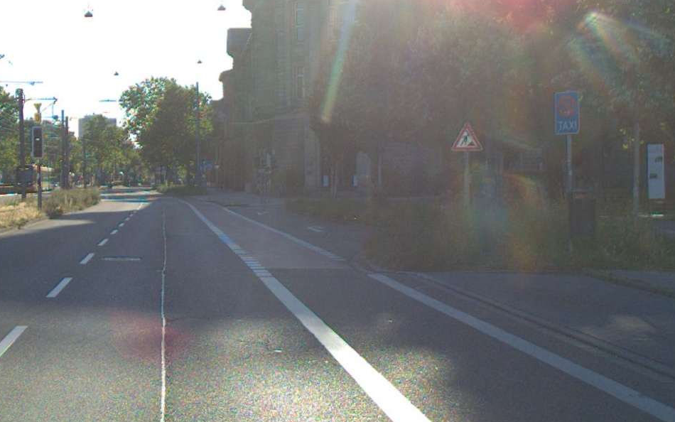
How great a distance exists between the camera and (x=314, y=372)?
927 centimetres

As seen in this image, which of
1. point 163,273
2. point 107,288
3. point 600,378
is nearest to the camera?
point 600,378

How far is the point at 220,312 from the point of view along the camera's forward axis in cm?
1337

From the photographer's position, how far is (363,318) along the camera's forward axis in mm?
12985

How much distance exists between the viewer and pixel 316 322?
1255 centimetres

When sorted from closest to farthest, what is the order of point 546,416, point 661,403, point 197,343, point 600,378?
point 546,416
point 661,403
point 600,378
point 197,343

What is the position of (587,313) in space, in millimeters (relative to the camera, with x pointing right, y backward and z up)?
(2746, -13066, -1076)

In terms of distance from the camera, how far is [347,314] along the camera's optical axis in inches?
524

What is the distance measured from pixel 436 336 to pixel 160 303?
13.5 ft

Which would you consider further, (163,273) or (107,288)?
(163,273)

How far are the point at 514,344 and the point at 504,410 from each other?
128 inches

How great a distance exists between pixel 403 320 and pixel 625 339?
2.61m

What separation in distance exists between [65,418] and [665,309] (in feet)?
26.6

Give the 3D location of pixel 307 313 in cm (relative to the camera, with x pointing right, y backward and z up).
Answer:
(-35, -1334, -113)

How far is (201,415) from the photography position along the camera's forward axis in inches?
299

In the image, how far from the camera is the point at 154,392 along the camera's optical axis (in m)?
8.26

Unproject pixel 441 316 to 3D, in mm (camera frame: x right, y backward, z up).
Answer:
(1182, -13331, -1145)

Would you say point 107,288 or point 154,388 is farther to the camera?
point 107,288

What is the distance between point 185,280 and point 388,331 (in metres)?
6.40

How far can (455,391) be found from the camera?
340 inches

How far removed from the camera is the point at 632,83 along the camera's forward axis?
19933mm

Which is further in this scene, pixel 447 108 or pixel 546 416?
pixel 447 108

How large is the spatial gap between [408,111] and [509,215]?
76.7 ft
